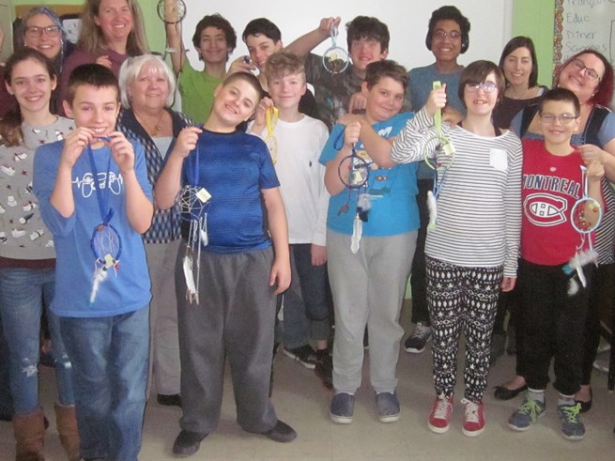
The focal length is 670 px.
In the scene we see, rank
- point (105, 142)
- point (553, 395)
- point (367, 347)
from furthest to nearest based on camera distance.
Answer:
point (367, 347)
point (553, 395)
point (105, 142)

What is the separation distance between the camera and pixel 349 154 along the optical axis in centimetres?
244

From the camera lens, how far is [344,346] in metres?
2.71

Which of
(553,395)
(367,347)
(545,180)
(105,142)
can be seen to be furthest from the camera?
(367,347)

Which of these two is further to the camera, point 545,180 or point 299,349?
point 299,349

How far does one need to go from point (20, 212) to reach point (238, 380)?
96 cm

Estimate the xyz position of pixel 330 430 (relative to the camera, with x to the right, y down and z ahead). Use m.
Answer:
(0.10, 0.80, 2.71)

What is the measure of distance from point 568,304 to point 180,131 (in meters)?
1.56

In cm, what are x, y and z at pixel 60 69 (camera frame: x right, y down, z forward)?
(-104, -68, 285)

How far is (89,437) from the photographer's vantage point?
235 cm

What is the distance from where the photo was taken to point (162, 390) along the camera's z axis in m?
2.90

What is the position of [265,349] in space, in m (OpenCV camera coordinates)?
(-0.15, 0.43, 2.44)

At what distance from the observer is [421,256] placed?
3.32m

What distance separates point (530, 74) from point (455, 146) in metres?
0.79

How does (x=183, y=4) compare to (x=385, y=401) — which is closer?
(x=385, y=401)

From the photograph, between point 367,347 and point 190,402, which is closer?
point 190,402

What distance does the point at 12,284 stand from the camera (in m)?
2.28

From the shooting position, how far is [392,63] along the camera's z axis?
247cm

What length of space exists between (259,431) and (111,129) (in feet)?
4.28

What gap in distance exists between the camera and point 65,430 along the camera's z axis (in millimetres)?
2520

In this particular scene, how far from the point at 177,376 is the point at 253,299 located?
2.39 ft

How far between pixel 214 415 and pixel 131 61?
4.41 ft

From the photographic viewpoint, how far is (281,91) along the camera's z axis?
2571 millimetres
